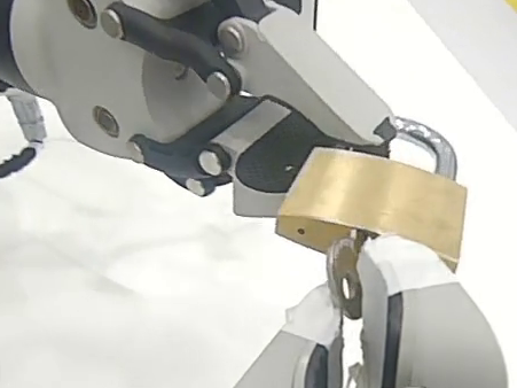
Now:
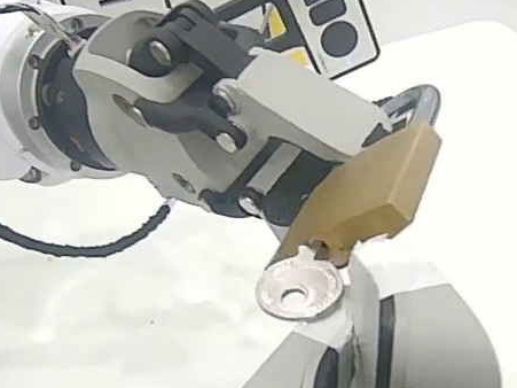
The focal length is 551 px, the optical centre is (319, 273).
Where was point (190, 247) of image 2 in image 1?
[41, 166]
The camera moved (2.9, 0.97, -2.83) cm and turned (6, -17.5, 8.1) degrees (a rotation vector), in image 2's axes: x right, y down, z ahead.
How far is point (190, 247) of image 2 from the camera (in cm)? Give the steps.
Same point in image 1: (41, 166)
Lens distortion: too large to triangulate
Depth ~ 44.9 cm
